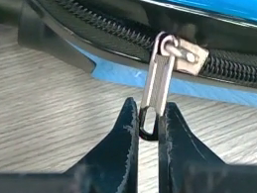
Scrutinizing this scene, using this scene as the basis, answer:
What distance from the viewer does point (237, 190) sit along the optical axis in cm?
3.5

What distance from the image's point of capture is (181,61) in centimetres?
14.4

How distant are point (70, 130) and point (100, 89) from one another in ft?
0.099

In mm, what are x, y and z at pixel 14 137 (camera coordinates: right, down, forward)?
(-64, 23, 229)

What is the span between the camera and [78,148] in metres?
0.235

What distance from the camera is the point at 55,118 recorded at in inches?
9.24

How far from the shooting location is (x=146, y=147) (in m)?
0.243

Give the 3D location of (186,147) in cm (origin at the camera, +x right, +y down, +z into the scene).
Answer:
(1.5, 1.3, 9.9)

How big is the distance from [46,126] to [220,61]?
12.1 centimetres

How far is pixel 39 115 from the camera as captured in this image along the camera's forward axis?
0.233m

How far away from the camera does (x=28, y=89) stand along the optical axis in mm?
234

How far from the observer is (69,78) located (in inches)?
9.44

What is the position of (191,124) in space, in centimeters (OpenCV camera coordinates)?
(4.1, 1.8, 25.1)

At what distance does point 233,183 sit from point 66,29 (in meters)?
0.126

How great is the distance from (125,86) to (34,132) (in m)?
0.060

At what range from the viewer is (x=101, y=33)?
0.492 feet
